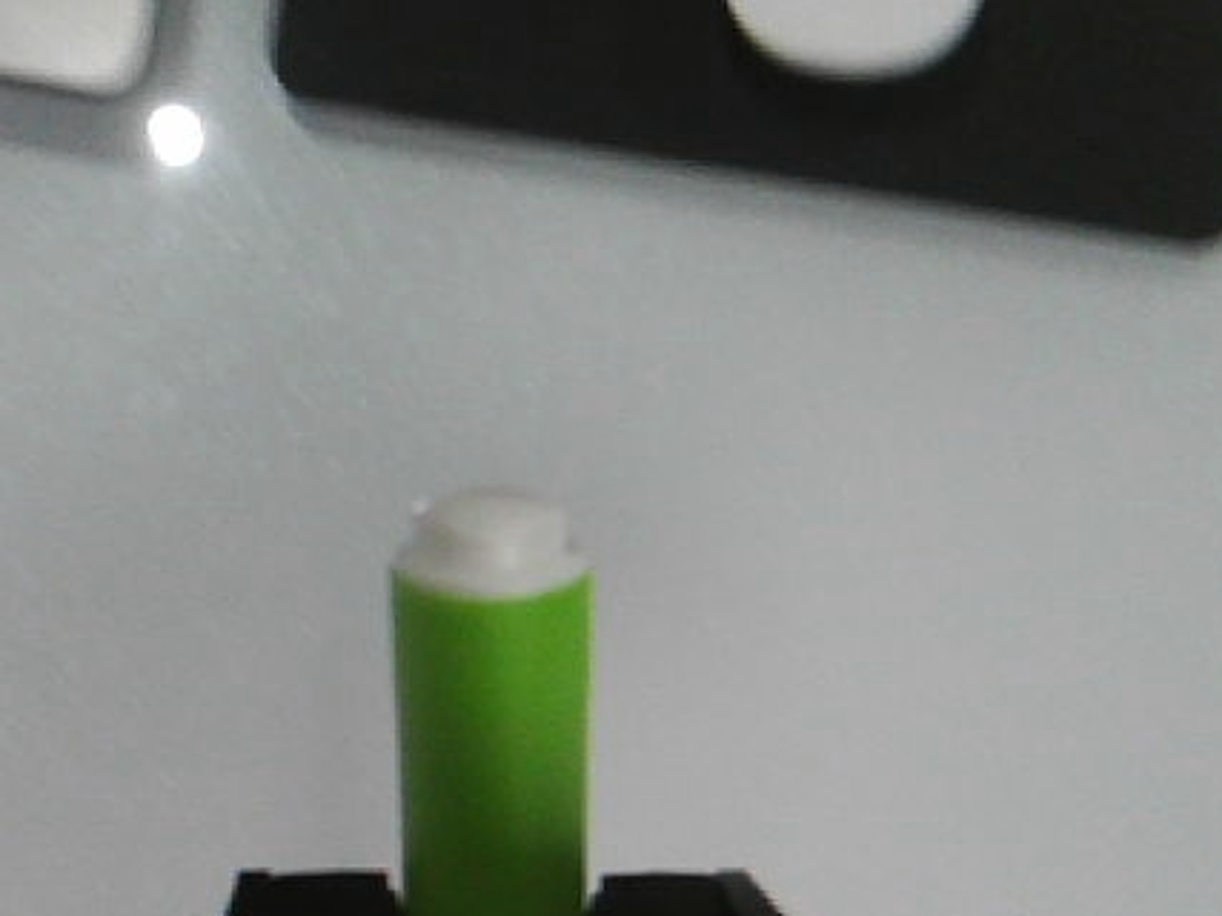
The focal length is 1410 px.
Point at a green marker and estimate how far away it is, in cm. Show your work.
Position in the image: (490, 582)
Edge pixels: (407, 908), (582, 908)
Span in the image = 582 - 407 = 175 px
Actual span ~ 1.3 cm
Depth = focal length * actual span / span in the image = 1410 * 1.3 / 175 = 10.5 cm
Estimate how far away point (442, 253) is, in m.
0.305
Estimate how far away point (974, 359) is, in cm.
30.5
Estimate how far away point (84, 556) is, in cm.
29.4
